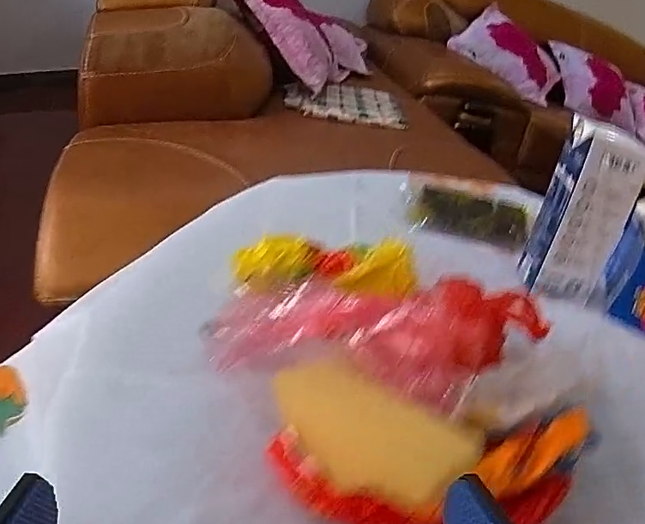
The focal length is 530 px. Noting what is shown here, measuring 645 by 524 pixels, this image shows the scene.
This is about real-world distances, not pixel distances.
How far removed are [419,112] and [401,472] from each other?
1.471 meters

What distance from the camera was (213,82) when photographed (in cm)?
112.3

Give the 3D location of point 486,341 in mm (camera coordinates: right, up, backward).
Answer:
(72, -32, -220)

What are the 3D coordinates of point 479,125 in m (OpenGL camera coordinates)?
(0.602, 0.528, -1.922)

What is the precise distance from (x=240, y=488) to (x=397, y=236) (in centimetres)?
23.6

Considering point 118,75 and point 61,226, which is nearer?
point 61,226

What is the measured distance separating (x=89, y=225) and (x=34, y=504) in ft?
2.543

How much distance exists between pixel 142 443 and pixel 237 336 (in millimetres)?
65

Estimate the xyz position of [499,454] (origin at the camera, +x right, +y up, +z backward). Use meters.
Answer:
(0.073, -0.074, -0.195)

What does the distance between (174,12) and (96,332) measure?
44.09 inches

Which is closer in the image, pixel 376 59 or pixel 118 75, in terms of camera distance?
pixel 118 75

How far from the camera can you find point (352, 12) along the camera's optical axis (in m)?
2.507

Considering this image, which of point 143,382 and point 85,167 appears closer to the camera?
point 143,382

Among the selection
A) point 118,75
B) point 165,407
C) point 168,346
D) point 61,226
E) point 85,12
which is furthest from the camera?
point 85,12

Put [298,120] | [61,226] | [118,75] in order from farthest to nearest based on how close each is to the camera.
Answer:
1. [298,120]
2. [118,75]
3. [61,226]

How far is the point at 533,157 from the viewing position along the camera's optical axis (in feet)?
6.644

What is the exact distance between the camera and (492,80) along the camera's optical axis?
1.921 m

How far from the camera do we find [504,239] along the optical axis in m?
0.414

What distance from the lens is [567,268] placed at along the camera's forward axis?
0.362 meters

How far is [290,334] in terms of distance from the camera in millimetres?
226

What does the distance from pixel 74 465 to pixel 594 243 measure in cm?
35.5

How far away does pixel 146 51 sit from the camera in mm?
1058

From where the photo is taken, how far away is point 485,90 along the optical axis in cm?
186.9
